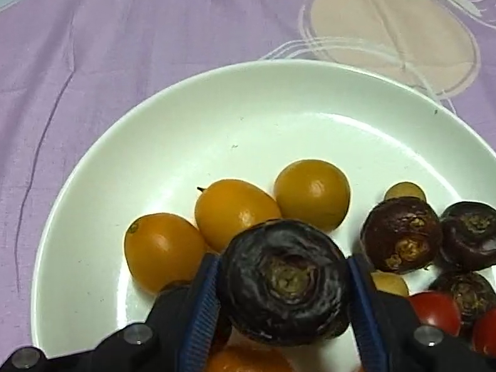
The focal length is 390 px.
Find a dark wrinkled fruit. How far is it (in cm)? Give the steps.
Pixel: (282, 287)
Edges: (217, 282), (349, 282)
Apparent size = 349 − 217 = 132 px
Physical size ≈ 3.9 cm
Depth = focal length × physical size ÷ apparent size = 390 × 3.9 ÷ 132 = 11.5 cm
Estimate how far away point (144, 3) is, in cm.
28.7
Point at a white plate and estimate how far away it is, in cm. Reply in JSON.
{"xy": [244, 121], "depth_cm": 21.4}
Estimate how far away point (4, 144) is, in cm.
19.9
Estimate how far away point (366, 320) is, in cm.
9.0
